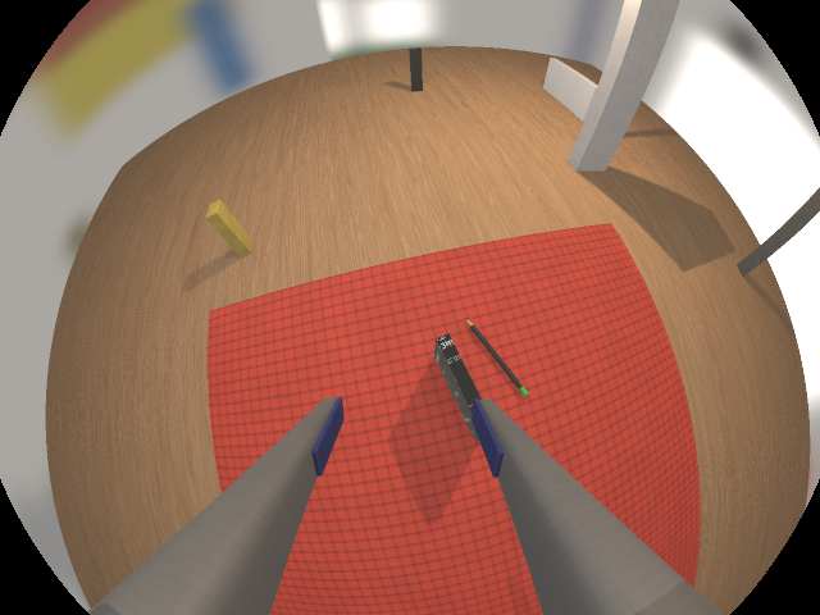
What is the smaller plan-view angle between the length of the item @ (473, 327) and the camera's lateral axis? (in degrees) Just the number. 55
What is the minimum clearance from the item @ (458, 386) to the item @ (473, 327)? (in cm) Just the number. 4.9
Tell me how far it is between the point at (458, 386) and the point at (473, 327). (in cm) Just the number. 11.5
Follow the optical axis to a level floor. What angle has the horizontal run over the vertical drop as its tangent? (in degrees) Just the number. 23
